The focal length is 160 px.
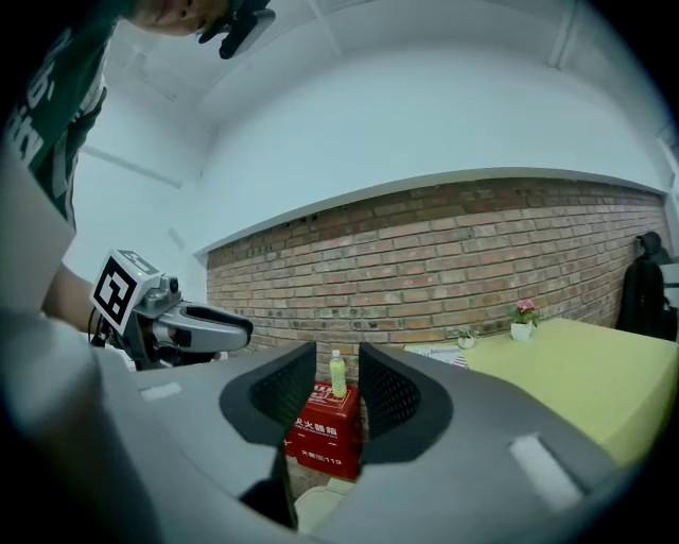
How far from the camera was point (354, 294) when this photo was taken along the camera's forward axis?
2.446 feet

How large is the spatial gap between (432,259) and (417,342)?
364mm

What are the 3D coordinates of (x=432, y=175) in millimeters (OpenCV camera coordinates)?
(372, -364, 543)

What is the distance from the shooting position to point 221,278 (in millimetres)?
1176

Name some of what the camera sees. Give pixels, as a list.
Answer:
- bin [317,508]

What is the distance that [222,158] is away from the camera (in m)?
1.191

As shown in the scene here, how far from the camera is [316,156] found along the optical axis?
2.435ft

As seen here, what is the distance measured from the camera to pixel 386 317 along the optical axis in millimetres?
680

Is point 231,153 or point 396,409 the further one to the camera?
point 231,153

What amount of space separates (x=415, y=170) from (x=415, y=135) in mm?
204

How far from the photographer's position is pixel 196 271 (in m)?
1.220

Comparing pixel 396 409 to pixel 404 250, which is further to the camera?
pixel 404 250

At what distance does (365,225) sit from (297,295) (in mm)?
518

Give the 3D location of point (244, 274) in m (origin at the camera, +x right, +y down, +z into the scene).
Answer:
(-0.684, 0.059, 1.056)

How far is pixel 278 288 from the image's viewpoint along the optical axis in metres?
0.920

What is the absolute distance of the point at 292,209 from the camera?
76.1cm

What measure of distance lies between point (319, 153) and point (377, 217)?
454mm
